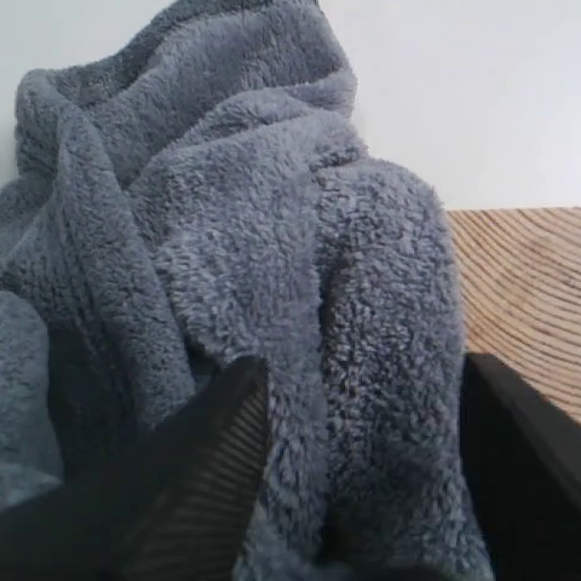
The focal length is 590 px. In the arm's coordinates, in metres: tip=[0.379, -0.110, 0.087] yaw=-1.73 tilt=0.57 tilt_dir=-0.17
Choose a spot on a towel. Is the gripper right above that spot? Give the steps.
Towel: pixel (199, 217)
Spot straight below the gripper: (366, 418)
Offset right in the picture ≈ -0.046 m
Offset up in the picture ≈ 0.052 m
Picture right, in the arm's axes = (cos(yaw), sin(yaw)) = (cos(-1.73), sin(-1.73)) = (-0.159, -0.987)
Picture up, in the arm's axes = (-sin(yaw), cos(yaw)) = (0.987, -0.159)
Move = offset right · picture right + offset up · picture up = -0.046 · (-0.159, -0.987) + 0.052 · (0.987, -0.159) = (0.059, 0.037) m
Target = tip + move = (0.379, -0.110) + (0.059, 0.037) = (0.438, -0.073) m
Distance to move = √(0.059² + 0.037²) = 0.070 m
Lined up (within 0.02 m)? 0.070 ≥ 0.02, so no
